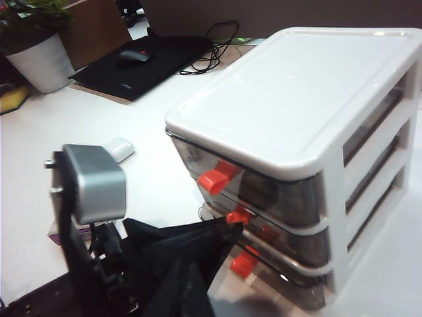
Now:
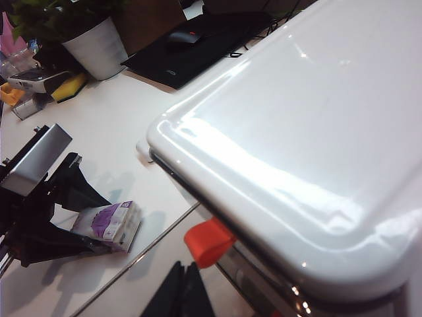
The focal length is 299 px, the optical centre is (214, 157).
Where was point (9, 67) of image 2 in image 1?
out of view
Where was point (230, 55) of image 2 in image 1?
[179, 73]
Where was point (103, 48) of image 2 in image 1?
[50, 62]
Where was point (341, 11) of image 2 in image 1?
[279, 45]
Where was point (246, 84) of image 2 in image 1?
[226, 88]
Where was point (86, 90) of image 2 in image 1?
[30, 102]
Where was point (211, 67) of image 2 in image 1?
[164, 83]
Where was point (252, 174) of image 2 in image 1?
[244, 134]
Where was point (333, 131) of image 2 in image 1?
[284, 110]
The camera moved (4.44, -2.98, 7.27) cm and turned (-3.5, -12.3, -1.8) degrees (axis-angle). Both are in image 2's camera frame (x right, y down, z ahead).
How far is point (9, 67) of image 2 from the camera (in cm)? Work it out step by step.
Same point in image 1: out of view, so can't triangulate
Depth ≈ 114.4 cm
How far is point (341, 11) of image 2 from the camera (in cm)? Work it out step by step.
Same point in image 1: (279, 45)
Lens distortion: small
Corrected for the turn = (279, 45) rotated by (3.5, 12.3, 1.8) degrees = (358, 17)
Shift in x = 358 - 341 = 17 px
Pixels from centre = 358 - 214 = 144 px
Depth = (focal length · move right - pixels from centre · move ahead) / shift = (299 · 4.44 - 144 · 7.27) / 17 = (1327.56 - 1046.88) / 17 = 280.68 / 17 = 16.5 cm
